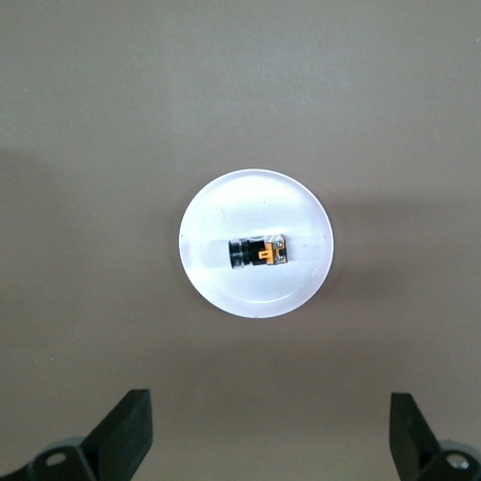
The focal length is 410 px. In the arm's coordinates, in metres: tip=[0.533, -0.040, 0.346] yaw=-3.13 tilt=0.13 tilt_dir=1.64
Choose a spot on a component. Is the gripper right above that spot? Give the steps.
Component: pixel (267, 249)
Going straight down, the gripper lands at: (287, 232)
Gap right in the picture: about -0.022 m
Gap up in the picture: about -0.014 m
Picture right, in the arm's axes = (cos(yaw), sin(yaw)) = (cos(-3.13), sin(-3.13)) = (-1.000, -0.012)
Picture up, in the arm's axes = (-sin(yaw), cos(yaw)) = (0.012, -1.000)
Move = gap right * picture right + gap up * picture up = -0.022 * (-1.000, -0.012) + (-0.014) * (0.012, -1.000) = (0.022, 0.014) m
New position = tip + move = (0.533, -0.040) + (0.022, 0.014) = (0.555, -0.026) m
Distance to move = sqrt(0.022^2 + 0.014^2) = 0.026 m
Lined up (within 0.02 m)? 0.026 >= 0.02, so no
